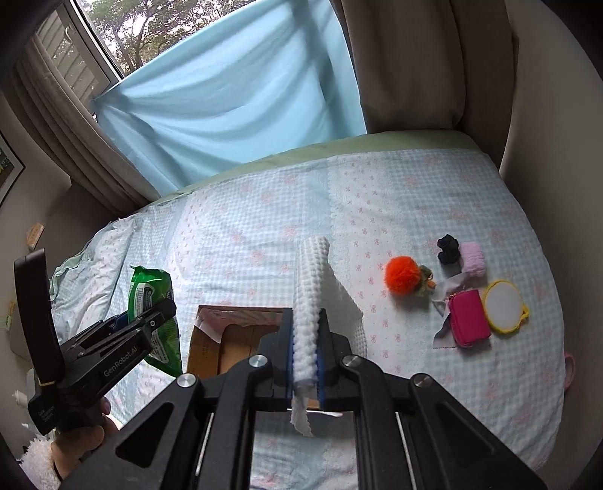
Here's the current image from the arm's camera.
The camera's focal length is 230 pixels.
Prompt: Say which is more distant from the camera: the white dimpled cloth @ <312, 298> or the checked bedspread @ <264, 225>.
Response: The checked bedspread.

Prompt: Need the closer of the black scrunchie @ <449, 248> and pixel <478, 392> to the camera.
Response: Pixel <478, 392>.

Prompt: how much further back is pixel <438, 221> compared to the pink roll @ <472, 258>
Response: 108 millimetres.

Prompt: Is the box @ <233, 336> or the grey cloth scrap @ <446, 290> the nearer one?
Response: The grey cloth scrap.

